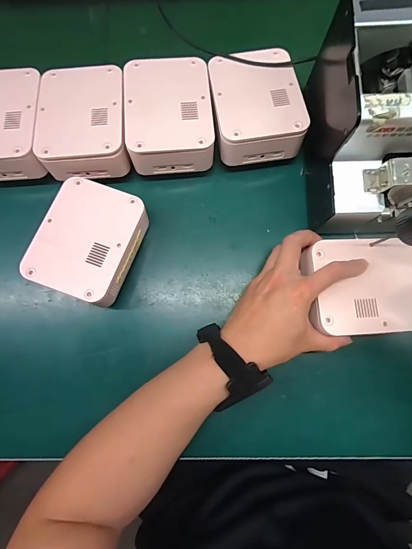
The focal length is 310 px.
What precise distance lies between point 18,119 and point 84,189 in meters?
0.112

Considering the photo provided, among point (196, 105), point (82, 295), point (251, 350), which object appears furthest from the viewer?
point (196, 105)

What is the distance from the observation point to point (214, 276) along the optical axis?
0.384 m

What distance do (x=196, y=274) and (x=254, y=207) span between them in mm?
111

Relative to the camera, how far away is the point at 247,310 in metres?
0.312

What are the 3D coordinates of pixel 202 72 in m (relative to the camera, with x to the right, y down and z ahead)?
(-0.004, -0.236, 0.367)

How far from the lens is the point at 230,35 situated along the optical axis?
55.6cm

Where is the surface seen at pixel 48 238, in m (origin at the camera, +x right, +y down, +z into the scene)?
(-0.169, -0.039, 0.338)

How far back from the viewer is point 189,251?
15.34 inches

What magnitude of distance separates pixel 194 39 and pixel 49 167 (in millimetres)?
373

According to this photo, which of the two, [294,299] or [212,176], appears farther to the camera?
[212,176]

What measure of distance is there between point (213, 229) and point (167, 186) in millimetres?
81

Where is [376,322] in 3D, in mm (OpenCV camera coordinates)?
(172, 48, 317)

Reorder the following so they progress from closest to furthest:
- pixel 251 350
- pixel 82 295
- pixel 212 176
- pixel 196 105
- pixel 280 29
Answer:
pixel 251 350 < pixel 82 295 < pixel 196 105 < pixel 212 176 < pixel 280 29

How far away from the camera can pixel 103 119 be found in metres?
0.353

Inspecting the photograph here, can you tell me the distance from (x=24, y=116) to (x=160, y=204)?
17.9 cm

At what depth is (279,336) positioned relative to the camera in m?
0.291

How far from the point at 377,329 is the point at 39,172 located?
41.3cm

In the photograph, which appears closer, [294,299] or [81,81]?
[294,299]

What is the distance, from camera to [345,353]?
38.3cm

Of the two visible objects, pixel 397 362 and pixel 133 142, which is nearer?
pixel 133 142

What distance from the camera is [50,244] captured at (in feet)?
1.105

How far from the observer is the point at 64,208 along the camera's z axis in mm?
347
